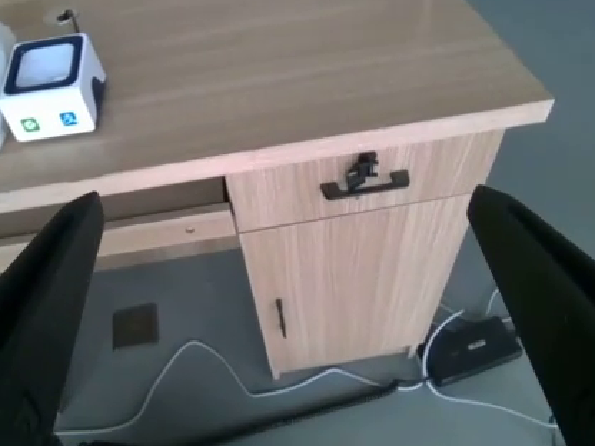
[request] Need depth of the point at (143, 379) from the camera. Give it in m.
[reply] Roughly 1.071 metres.
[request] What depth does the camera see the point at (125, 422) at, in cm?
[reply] It's roughly 101.6 centimetres from the lens.
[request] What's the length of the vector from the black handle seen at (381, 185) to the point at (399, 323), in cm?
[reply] ~46.0 centimetres
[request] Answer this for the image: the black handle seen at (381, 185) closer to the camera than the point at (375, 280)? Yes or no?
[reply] Yes.
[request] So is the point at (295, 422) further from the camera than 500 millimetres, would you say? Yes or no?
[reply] Yes.
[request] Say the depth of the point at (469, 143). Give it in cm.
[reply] Somewhere near 57.1 centimetres.
